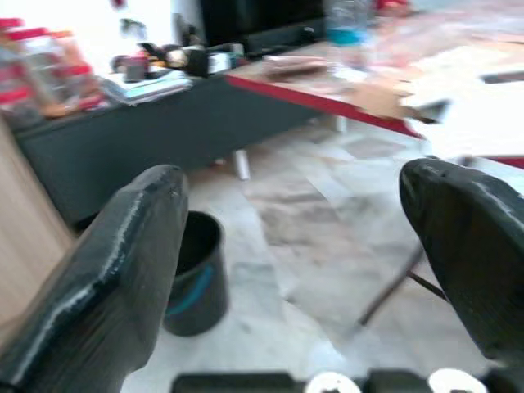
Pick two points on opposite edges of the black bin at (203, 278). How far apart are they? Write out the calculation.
True span ~ 33.5 cm
Edges: (191, 334), (216, 221)
Apparent span = sqrt((216 - 191)**2 + (334 - 221)**2) = 116 px
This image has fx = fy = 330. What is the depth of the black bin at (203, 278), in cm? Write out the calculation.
Distance = focal length * true span / apparent span = 330 * 33.5 / 116 = 95.3 cm
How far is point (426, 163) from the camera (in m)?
0.089
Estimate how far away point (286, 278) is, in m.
1.089
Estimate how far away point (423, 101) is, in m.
0.278
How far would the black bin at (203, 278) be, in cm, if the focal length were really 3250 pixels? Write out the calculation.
Distance = focal length * true span / apparent span = 3250 * 33.5 / 116 = 938.6 cm
